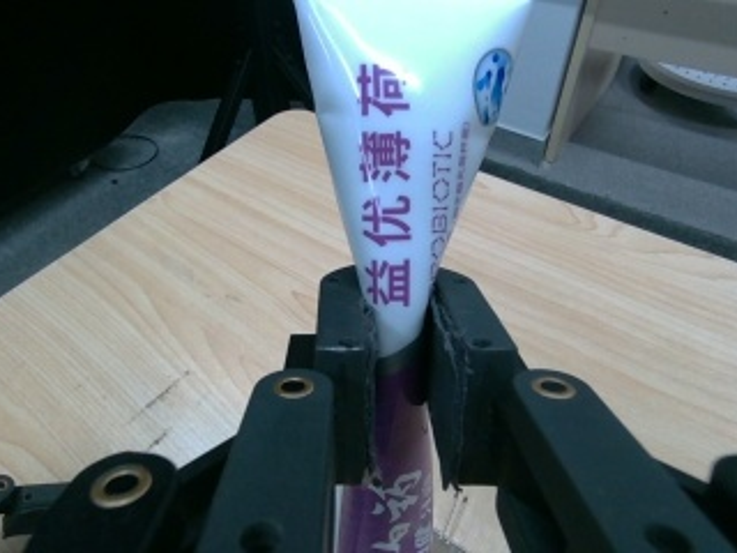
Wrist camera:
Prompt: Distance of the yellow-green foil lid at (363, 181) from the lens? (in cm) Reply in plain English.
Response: I can't spot any yellow-green foil lid.

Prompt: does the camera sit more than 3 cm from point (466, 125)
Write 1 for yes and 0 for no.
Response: 1

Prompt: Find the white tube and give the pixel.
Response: (413, 148)

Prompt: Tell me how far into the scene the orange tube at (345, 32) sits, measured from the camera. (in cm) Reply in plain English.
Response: I can't see the orange tube here.

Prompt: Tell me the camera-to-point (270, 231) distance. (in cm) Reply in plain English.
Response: About 36.0 cm.

